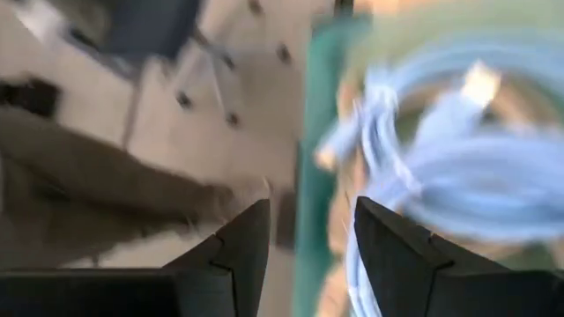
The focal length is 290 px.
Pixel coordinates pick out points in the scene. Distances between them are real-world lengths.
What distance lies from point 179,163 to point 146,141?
12.56 inches

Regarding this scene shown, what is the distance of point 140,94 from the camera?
1788 millimetres

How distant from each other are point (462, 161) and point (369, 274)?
0.263 feet

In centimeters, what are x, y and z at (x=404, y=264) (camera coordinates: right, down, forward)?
(3.0, 2.5, 6.9)

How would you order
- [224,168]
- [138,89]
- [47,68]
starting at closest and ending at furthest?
[224,168] < [138,89] < [47,68]

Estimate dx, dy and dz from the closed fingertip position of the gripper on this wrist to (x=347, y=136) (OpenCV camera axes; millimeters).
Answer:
(30, -33, 68)

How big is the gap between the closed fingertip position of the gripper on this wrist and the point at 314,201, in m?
0.093

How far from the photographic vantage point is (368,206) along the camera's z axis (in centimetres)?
9.4

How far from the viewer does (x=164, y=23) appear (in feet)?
3.124

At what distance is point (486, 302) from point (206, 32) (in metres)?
1.814

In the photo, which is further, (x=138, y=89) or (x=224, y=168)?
(x=138, y=89)

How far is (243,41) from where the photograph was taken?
1486mm

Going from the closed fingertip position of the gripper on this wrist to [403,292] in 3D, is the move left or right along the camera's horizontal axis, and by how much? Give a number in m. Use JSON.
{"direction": "right", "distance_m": 0.019}

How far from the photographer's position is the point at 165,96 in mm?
1674

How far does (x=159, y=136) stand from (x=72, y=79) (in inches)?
48.83

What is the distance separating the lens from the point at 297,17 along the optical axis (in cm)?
136.7

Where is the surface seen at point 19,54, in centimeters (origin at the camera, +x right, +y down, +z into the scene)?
(-257.7, -104.4, 276.6)

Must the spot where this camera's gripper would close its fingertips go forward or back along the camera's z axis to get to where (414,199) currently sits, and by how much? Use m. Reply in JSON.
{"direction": "forward", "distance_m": 0.036}

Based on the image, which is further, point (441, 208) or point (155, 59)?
point (155, 59)

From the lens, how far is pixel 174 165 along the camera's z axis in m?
1.520

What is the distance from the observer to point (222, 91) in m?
1.468

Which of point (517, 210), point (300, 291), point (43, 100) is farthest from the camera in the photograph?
point (43, 100)

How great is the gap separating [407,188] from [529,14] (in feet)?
0.540

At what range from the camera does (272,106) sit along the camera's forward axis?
132.6cm

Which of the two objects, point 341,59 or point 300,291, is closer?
point 300,291

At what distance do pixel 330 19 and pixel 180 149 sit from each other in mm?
1397

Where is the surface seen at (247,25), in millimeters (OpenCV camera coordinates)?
(-188, -717, 1498)
